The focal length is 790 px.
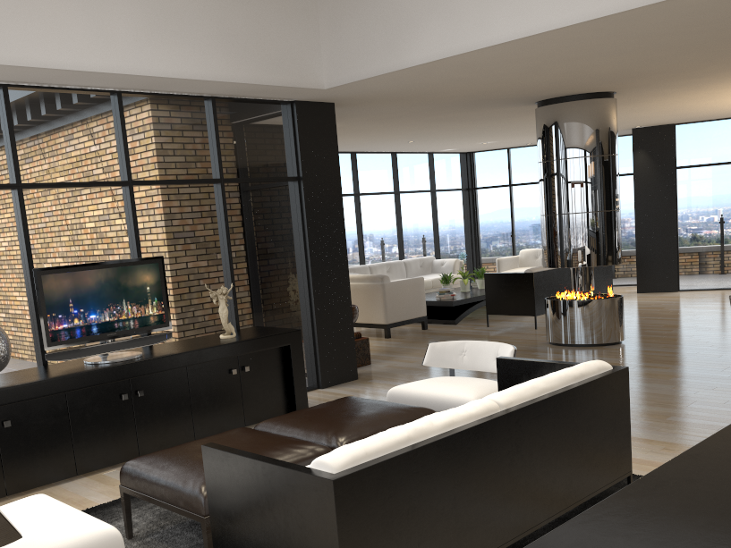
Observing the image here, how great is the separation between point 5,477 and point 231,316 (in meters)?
2.49

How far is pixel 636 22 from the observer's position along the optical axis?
17.4ft

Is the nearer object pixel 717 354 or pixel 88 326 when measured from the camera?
pixel 88 326

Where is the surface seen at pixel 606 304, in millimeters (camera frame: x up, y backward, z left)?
(-336, -8627, -2649)

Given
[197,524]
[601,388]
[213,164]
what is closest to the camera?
[601,388]

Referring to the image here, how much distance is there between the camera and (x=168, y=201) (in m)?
6.65

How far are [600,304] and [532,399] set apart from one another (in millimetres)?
5479

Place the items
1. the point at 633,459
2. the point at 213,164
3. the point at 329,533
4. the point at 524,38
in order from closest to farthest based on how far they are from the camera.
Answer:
the point at 329,533 → the point at 633,459 → the point at 524,38 → the point at 213,164

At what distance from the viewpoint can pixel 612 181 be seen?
8562 millimetres

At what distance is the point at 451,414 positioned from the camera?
3.15 meters

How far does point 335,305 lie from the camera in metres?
7.77

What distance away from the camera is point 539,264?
545 inches

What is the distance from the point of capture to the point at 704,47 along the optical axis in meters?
6.39

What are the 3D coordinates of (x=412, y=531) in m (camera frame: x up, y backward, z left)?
(-0.95, -2.86, -0.18)

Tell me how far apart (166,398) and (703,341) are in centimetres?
577

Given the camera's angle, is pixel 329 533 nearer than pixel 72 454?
Yes

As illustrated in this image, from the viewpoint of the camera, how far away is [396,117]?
9320 mm

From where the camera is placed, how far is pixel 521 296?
1040 centimetres

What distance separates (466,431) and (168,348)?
3577 mm

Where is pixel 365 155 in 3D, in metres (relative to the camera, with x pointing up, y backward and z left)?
(2.02, -13.73, 0.00)

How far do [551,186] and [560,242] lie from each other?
0.63 m

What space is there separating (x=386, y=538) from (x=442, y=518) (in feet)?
1.00

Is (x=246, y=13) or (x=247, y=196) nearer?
(x=246, y=13)
